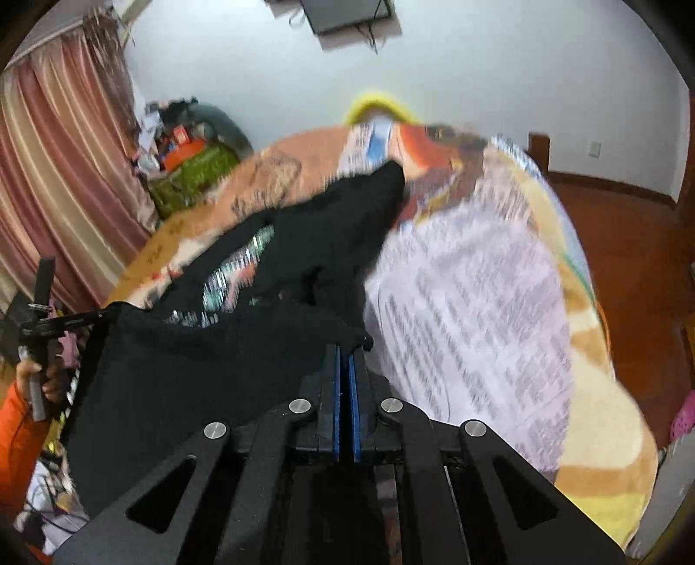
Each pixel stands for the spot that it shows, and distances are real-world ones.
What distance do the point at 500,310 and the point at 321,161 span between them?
0.571 meters

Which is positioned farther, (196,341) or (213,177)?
(213,177)

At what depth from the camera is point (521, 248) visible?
197 millimetres

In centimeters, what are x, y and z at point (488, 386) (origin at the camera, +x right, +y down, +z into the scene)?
(10.0, 6.6, 15.1)

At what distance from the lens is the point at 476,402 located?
151 mm

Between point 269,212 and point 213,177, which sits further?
point 213,177

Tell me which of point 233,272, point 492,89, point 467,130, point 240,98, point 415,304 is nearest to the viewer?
point 415,304

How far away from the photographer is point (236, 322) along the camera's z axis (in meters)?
0.191

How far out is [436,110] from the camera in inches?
42.98

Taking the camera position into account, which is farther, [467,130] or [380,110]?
[380,110]

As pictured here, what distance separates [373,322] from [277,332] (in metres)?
0.087

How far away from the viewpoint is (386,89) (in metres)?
1.083

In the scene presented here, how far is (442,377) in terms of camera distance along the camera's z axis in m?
0.174

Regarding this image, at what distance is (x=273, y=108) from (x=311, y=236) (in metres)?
1.473

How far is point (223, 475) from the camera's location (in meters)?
0.054

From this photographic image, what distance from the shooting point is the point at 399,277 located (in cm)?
24.1

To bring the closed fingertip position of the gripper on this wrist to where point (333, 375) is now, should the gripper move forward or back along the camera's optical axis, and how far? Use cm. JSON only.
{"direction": "back", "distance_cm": 3.4}

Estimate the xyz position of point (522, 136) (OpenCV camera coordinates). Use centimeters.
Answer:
(97.5, -81.3, 100.3)

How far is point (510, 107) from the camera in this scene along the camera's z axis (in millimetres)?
914

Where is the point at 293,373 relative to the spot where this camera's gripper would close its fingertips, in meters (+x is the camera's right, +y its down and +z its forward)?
(-0.030, 0.016, 0.031)

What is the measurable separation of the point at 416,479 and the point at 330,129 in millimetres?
854

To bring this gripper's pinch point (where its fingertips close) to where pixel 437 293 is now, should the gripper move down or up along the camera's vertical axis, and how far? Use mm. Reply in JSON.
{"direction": "up", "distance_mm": 33}

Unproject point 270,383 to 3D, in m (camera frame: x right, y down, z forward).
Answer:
(-0.044, 0.060, 0.159)

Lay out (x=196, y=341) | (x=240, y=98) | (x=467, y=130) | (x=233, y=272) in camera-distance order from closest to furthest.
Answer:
1. (x=196, y=341)
2. (x=233, y=272)
3. (x=467, y=130)
4. (x=240, y=98)

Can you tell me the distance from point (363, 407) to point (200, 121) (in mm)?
1807

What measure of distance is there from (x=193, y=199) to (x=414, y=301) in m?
1.678

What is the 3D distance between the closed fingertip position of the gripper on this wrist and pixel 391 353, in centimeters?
8.5
